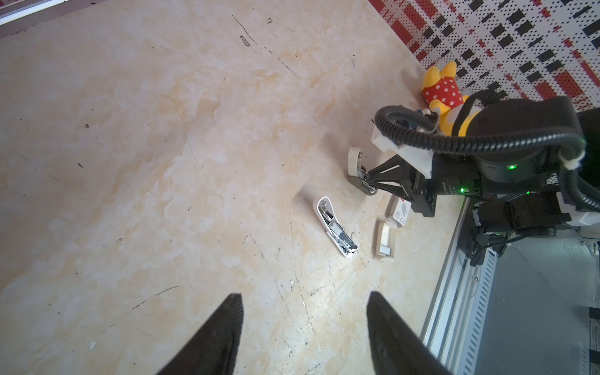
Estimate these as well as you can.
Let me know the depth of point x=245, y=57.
approx. 14.6 in
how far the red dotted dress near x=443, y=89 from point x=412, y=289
approx. 16.3 in
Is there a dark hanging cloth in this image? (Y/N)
N
